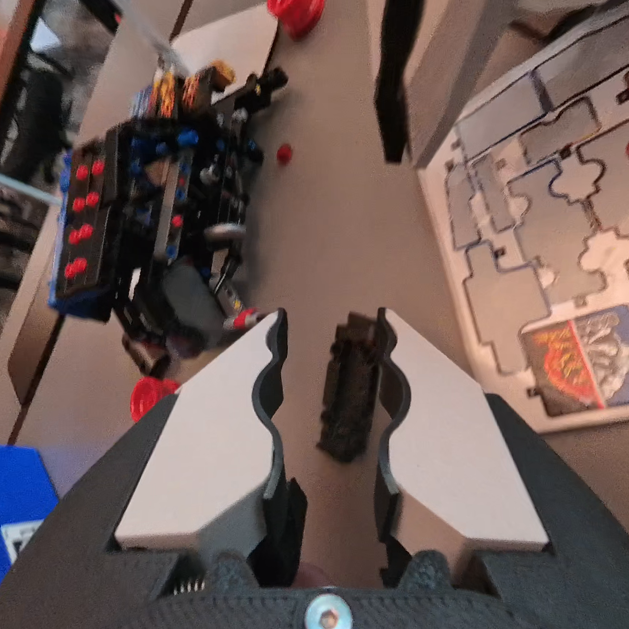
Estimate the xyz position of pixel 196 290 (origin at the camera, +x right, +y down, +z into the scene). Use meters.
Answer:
(-0.063, -0.010, 0.212)

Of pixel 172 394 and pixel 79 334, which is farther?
pixel 79 334

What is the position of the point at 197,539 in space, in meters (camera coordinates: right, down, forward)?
(-0.019, 0.037, 0.060)

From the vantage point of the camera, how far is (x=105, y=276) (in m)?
0.17

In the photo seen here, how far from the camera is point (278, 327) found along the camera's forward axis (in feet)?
0.40

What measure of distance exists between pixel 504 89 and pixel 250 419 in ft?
0.56

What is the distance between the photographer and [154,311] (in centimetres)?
18.9

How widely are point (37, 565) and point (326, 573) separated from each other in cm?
13.7

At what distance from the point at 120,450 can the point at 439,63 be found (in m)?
0.12

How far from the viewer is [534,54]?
6.48 inches

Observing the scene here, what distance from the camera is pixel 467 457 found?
73mm

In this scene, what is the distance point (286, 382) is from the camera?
202 mm

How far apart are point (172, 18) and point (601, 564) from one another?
20.06 inches

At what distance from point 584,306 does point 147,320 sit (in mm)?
193

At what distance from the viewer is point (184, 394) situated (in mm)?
93

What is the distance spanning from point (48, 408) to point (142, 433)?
0.39 metres

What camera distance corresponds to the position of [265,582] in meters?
0.15

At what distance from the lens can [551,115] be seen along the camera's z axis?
0.15 metres

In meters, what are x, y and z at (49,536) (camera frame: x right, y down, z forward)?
(-0.043, 0.037, 0.061)
